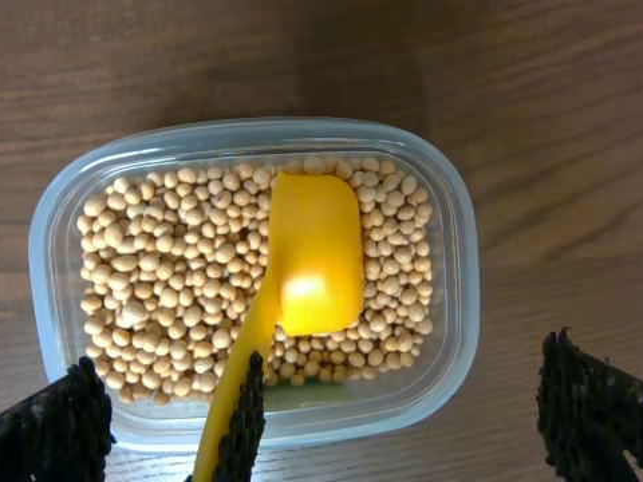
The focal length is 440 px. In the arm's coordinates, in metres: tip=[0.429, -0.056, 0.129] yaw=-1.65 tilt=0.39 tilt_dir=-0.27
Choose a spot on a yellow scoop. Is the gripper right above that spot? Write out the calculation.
Yellow scoop: pixel (310, 292)
Spot straight below the gripper: (298, 327)
Error right in the picture: about 0.004 m
Error up in the picture: about 0.013 m
Picture right, in the arm's axes = (cos(yaw), sin(yaw)) = (cos(-1.65), sin(-1.65)) = (-0.079, -0.997)
Picture up, in the arm's axes = (-sin(yaw), cos(yaw)) = (0.997, -0.079)
Move = error right * picture right + error up * picture up = 0.004 * (-0.079, -0.997) + 0.013 * (0.997, -0.079) = (0.013, -0.005) m
New position = tip + move = (0.429, -0.056) + (0.013, -0.005) = (0.442, -0.061) m
Length of the move = sqrt(0.013^2 + (-0.005)^2) = 0.014 m
Lined up (within 0.02 m)? 0.014 < 0.02, so yes
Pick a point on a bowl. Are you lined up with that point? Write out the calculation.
Bowl: pixel (319, 414)
Spot straight below the gripper: (298, 327)
Error right in the picture: about 0.009 m
Error up in the picture: about -0.036 m
Picture right, in the arm's axes = (cos(yaw), sin(yaw)) = (cos(-1.65), sin(-1.65)) = (-0.079, -0.997)
Picture up, in the arm's axes = (-sin(yaw), cos(yaw)) = (0.997, -0.079)
Move = error right * picture right + error up * picture up = 0.009 * (-0.079, -0.997) + (-0.036) * (0.997, -0.079) = (-0.037, -0.006) m
New position = tip + move = (0.429, -0.056) + (-0.037, -0.006) = (0.392, -0.062) m
Length of the move = sqrt((-0.037)^2 + (-0.006)^2) = 0.037 m
Lined up (within 0.02 m)? 0.037 >= 0.02, so no
